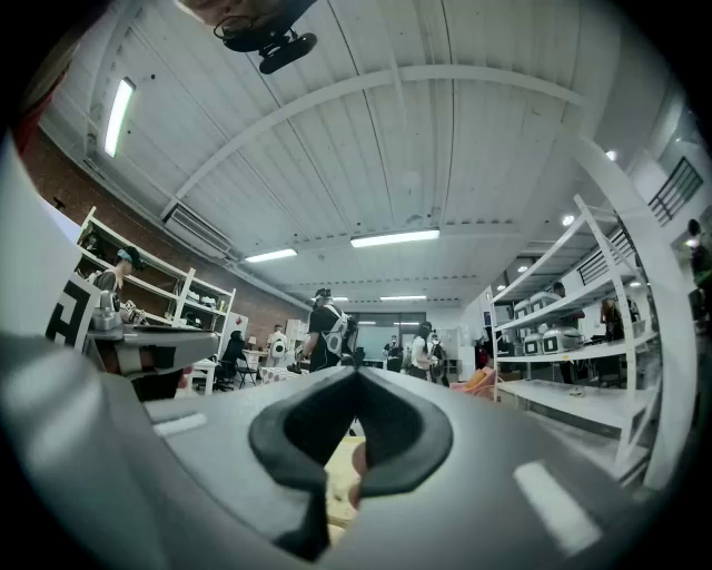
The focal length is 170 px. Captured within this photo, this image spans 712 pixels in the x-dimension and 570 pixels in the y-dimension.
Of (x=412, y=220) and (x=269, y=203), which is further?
(x=269, y=203)

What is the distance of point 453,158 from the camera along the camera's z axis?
140.0 cm

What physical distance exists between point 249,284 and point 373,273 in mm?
3483

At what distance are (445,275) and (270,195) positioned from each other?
397.7 cm

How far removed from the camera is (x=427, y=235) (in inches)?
81.34

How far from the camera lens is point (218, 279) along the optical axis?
11.332ft

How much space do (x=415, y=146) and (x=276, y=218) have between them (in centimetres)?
227.6

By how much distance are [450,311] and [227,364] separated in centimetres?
611.7

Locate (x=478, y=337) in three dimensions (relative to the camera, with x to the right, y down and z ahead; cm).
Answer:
(396.2, 178.2, 463.4)

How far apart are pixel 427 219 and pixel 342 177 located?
137.1 cm

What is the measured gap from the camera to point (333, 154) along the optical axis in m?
1.532

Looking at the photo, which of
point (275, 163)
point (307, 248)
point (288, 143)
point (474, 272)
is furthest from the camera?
point (474, 272)

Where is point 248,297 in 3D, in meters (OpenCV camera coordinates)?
(-3.080, 0.403, 4.215)

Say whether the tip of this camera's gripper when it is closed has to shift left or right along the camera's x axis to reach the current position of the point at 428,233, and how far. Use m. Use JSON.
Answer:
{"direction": "right", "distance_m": 0.930}

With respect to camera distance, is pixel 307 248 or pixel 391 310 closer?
pixel 307 248

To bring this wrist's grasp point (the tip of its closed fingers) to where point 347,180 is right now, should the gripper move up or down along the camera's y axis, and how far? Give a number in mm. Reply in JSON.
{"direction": "up", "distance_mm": 1303}

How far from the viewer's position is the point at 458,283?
392.8 centimetres

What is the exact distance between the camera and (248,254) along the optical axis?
362.5 cm

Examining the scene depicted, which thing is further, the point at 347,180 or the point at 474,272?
the point at 474,272

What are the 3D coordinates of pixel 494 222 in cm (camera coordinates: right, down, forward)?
(212.6, -95.7, 208.8)

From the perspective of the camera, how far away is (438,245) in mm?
2817

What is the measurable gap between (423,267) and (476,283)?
1.626m

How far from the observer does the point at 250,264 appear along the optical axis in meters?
4.042

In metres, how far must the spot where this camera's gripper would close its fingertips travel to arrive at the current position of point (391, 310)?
5.776

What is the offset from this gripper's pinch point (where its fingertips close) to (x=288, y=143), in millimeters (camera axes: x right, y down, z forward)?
(-730, -1551, 1288)

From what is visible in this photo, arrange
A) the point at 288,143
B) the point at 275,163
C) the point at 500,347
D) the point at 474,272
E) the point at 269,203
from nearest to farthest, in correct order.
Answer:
the point at 288,143
the point at 275,163
the point at 269,203
the point at 474,272
the point at 500,347

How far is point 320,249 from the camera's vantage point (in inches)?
117.58
